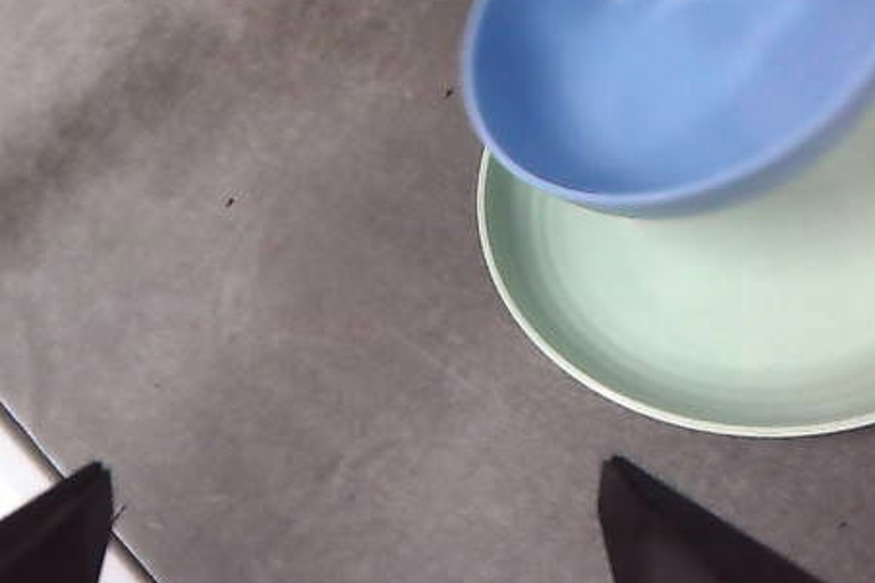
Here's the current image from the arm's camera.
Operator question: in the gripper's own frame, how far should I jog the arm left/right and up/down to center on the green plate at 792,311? 0.154 m to the right, 0.051 m down
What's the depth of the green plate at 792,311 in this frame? roughly 0.310 m
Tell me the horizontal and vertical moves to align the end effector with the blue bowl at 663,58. 0.111 m to the right, 0.032 m up
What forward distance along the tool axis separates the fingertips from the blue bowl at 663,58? roughly 0.219 m
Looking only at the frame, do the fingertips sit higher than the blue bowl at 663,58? no
